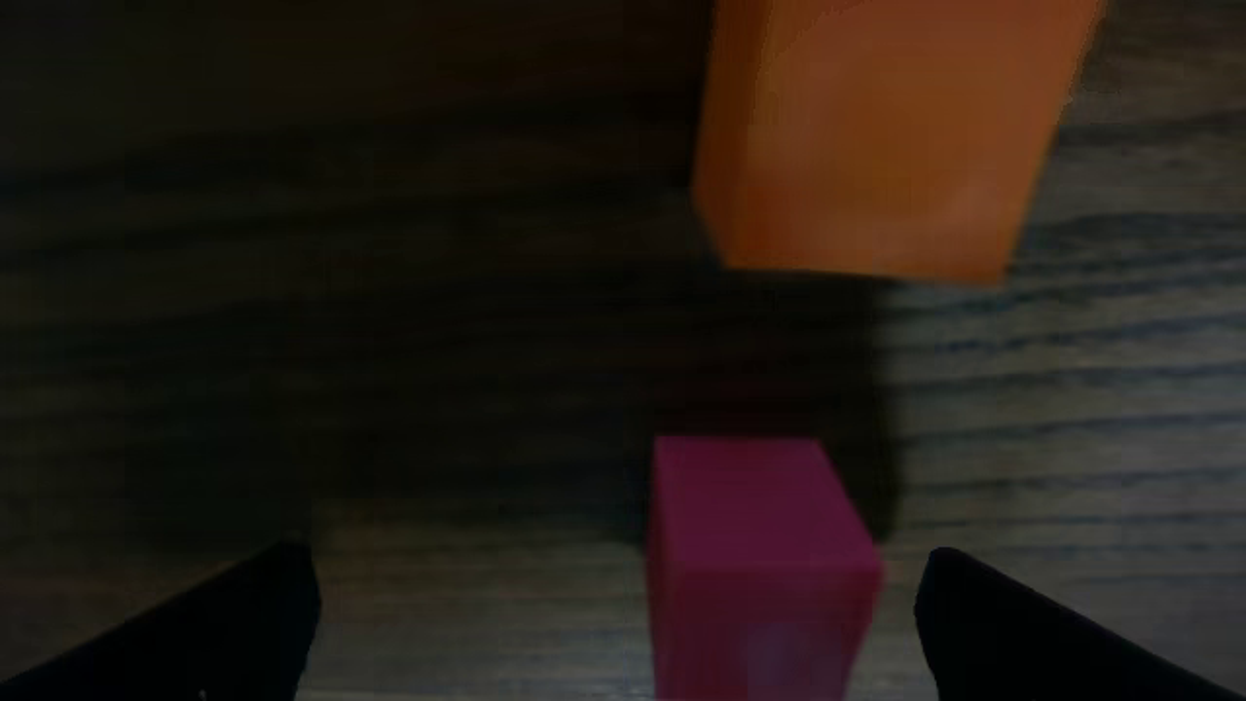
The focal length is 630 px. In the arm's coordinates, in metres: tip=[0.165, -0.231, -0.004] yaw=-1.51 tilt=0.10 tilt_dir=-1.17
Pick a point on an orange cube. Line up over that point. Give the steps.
Orange cube: at (886, 127)
Where the gripper would land: (608, 537)
Gap right in the picture ~ 0.023 m
Gap up in the picture ~ 0.068 m
Picture right, in the arm's axes = (cos(yaw), sin(yaw)) = (cos(-1.51), sin(-1.51)) = (0.061, -0.998)
Picture up, in the arm's axes = (-sin(yaw), cos(yaw)) = (0.998, 0.061)
Move = gap right * picture right + gap up * picture up = 0.023 * (0.061, -0.998) + 0.068 * (0.998, 0.061) = (0.069, -0.019) m
Target = tip + move = (0.165, -0.231) + (0.069, -0.019) = (0.234, -0.250) m
Distance to move = sqrt(0.069**2 + (-0.019)**2) = 0.072 m
Lined up already (within 0.02 m)? 0.072 >= 0.02, so no
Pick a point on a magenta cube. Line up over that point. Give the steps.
Magenta cube: at (758, 565)
Where the gripper would land: (608, 537)
Gap right in the picture ~ 0.016 m
Gap up in the picture ~ 0.019 m (measured parallel to the ground, though from here the point appears below the landing spot)
Picture right, in the arm's axes = (cos(yaw), sin(yaw)) = (cos(-1.51), sin(-1.51)) = (0.061, -0.998)
Picture up, in the arm's axes = (-sin(yaw), cos(yaw)) = (0.998, 0.061)
Move = gap right * picture right + gap up * picture up = 0.016 * (0.061, -0.998) + 0.019 * (0.998, 0.061) = (0.020, -0.015) m
Target = tip + move = (0.165, -0.231) + (0.020, -0.015) = (0.185, -0.246) m
Distance to move = sqrt(0.020**2 + (-0.015)**2) = 0.025 m
Lined up already (within 0.02 m)? 0.025 >= 0.02, so no
